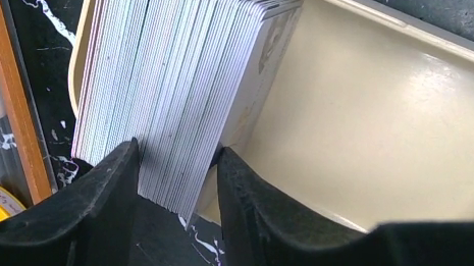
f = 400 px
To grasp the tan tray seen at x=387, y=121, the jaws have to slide right.
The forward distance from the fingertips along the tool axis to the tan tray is 0.7 inches.
